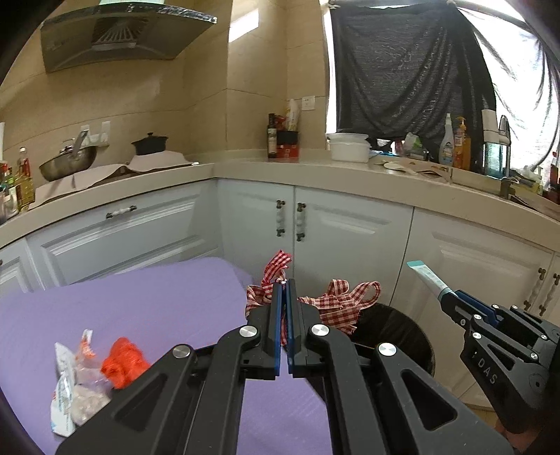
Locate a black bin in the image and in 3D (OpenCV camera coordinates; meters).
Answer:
[402,336], at (0.233, 0.197, 0.339)

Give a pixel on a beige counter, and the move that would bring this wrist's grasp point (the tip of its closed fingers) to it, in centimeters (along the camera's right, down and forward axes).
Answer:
[315,172], offset (8.3, -19.7, 40.5)

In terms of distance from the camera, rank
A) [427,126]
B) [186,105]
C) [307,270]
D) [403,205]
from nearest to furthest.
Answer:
[403,205]
[307,270]
[427,126]
[186,105]

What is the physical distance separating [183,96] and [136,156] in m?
0.611

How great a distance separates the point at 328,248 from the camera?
61.1 centimetres

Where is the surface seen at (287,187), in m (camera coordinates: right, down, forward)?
(0.014, -0.142, 0.628)

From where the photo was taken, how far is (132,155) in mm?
942

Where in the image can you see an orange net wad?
(125, 360)

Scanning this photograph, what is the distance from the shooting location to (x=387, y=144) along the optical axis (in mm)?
865

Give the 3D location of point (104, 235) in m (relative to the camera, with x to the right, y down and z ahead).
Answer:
(-0.592, 0.002, 0.528)

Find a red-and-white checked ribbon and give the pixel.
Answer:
(338, 303)

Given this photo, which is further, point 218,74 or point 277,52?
point 277,52

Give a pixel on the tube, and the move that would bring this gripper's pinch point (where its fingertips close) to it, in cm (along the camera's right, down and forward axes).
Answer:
[425, 276], offset (14.1, 0.6, 4.5)

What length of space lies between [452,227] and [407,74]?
90.7 centimetres

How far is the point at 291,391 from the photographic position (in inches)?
6.86

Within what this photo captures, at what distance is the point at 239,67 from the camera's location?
0.805 metres

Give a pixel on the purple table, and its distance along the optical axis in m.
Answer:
(157, 301), 0.294 m

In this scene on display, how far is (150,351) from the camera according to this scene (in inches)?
7.89

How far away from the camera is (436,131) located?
0.737 metres

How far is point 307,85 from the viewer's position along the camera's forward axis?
100.6 cm

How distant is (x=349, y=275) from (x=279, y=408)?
479mm

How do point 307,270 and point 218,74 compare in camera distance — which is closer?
point 307,270

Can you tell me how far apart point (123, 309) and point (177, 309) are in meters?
0.103
